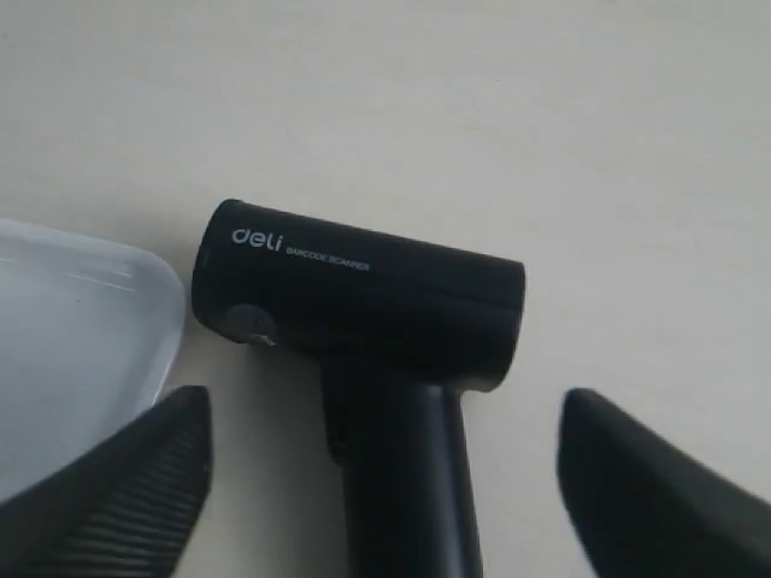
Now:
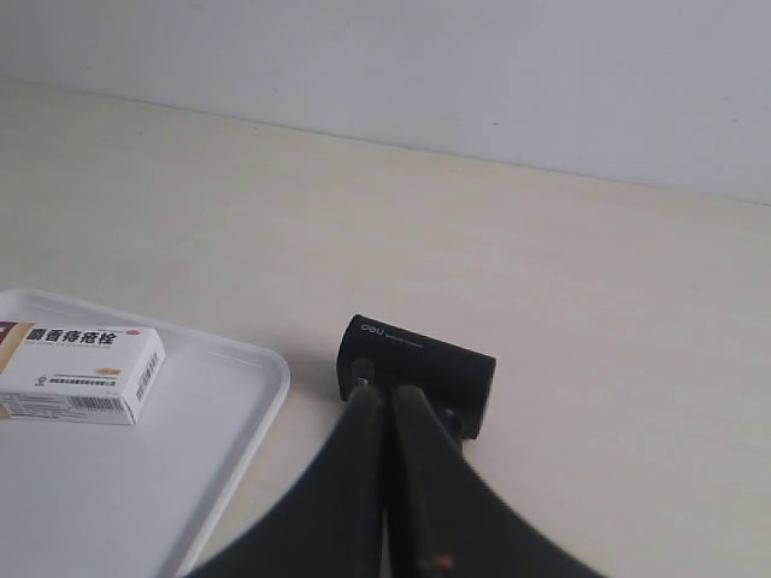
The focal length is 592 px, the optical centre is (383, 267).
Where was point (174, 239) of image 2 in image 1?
out of view
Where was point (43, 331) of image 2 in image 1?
out of view
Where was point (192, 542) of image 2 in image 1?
out of view
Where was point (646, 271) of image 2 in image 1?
out of view
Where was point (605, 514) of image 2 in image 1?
hidden
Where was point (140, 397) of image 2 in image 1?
out of view
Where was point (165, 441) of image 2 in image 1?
out of view
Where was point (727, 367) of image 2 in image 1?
out of view
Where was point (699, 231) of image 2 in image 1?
out of view
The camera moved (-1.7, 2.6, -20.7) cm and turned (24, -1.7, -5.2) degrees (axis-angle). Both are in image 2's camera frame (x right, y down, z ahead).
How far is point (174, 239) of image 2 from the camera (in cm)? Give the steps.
Same point in image 1: out of view, so can't triangulate
Depth by eye ≈ 52.5 cm
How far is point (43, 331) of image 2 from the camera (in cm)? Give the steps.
Same point in image 1: out of view, so can't triangulate
Depth by eye ≈ 41.5 cm
